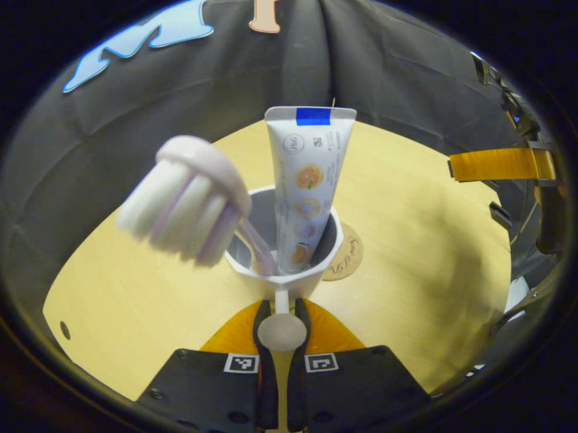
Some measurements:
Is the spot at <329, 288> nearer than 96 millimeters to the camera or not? no
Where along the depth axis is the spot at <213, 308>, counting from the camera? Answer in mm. 197 millimeters
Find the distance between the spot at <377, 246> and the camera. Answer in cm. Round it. 27 centimeters
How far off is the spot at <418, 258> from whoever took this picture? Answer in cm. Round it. 25 centimeters
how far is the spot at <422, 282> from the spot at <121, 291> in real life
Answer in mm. 457 millimeters
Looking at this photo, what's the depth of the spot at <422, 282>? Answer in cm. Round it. 22 centimeters
